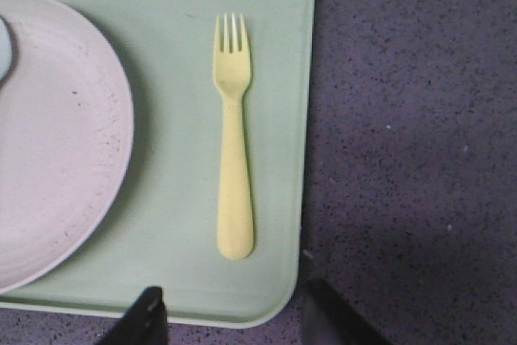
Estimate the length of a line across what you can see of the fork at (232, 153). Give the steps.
Physical size ≈ 16.6 cm
Endpoints: (230, 15), (235, 259)
Size in pixels = sqrt((235 - 230)^2 + (259 - 15)^2) = 244 px
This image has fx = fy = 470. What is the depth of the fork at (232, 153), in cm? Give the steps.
Depth = focal length * physical size / size in pixels = 470 * 16.6 / 244 = 32.0 cm
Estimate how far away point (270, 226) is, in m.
0.292
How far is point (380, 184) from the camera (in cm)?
29.6
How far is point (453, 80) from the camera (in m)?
0.308
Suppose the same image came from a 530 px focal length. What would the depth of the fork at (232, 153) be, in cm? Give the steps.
Depth = focal length * physical size / size in pixels = 530 * 16.6 / 244 = 36.1 cm
